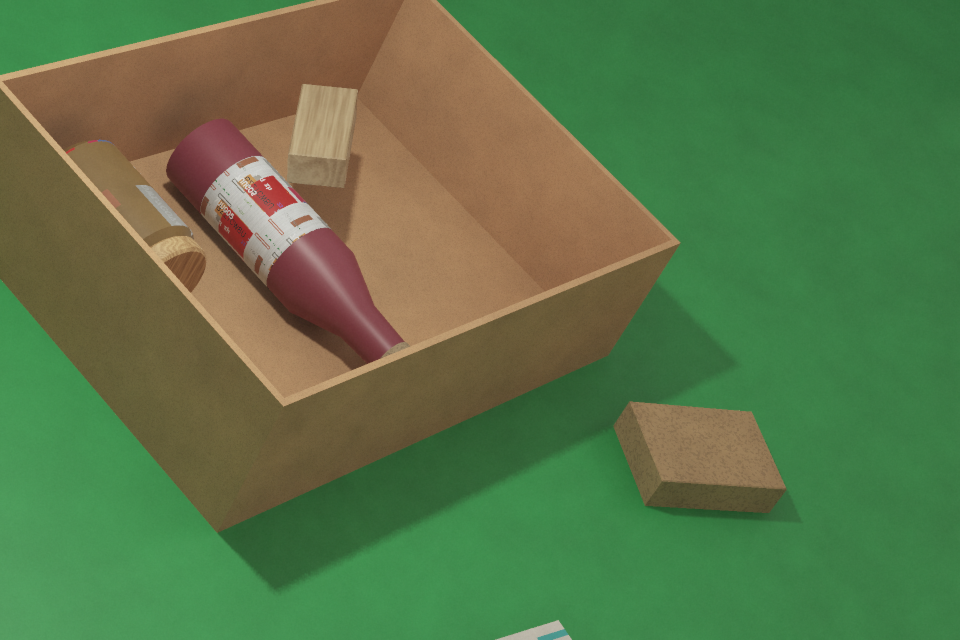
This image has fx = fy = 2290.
> Work out how far the block at <322, 136> is from the bottle at <279, 236>. No need to be exact.
Around 0.1 meters, point to point.
> Find the distance between pixel <258, 126> and the camera. No need to be exact.
It's about 1.7 meters away.
> Please tell me the depth of the bottle at <279, 236> as seen from the camera. No need to be exact.
1.6 meters, roughly.
> At what distance from the camera does the block at <322, 136> appear? No need to be exact.
1.6 meters or so.
> camera to the box at <698, 458> distance pls
No need to be exact.
Maybe 1.6 meters.
